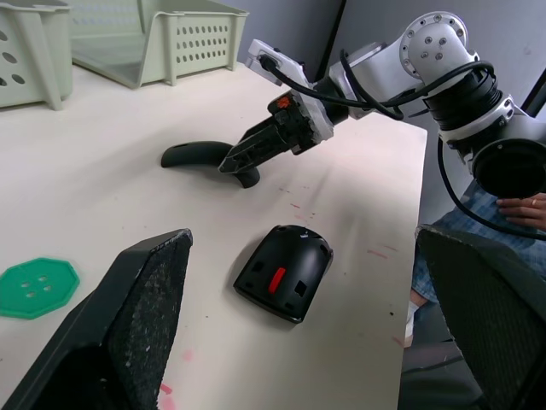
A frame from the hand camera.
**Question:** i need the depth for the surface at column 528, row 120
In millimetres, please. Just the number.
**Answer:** 295

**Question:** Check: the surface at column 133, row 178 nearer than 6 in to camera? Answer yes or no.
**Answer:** no

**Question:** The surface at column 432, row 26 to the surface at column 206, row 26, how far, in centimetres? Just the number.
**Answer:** 44.9

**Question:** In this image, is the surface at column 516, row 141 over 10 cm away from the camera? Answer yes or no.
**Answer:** yes

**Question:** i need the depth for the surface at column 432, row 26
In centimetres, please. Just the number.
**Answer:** 27.7

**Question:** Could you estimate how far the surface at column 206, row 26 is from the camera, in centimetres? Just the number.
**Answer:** 60.0

